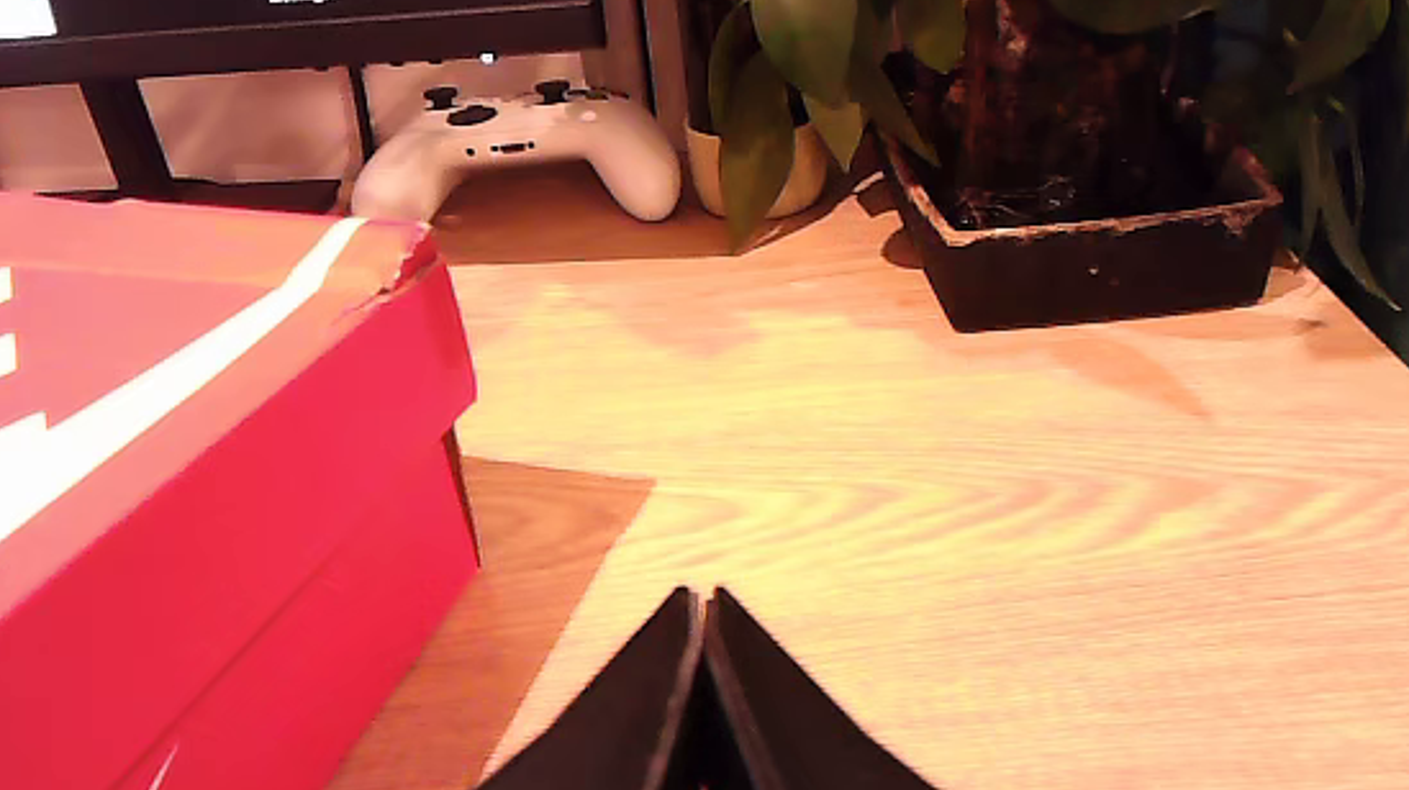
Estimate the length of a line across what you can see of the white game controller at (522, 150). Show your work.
Actual span ≈ 14.1 cm
Edges: (378, 150), (671, 150)
Span in pixels = 671 − 378 = 293 px
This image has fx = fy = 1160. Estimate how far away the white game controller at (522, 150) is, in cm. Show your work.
Distance = focal length × actual span / span in pixels = 1160 × 14.1 / 293 = 55.8 cm
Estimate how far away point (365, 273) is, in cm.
27.8
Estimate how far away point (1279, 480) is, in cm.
34.8
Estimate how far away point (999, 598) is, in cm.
31.9
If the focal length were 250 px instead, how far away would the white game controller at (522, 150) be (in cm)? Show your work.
Distance = focal length × actual span / span in pixels = 250 × 14.1 / 293 = 12.0 cm
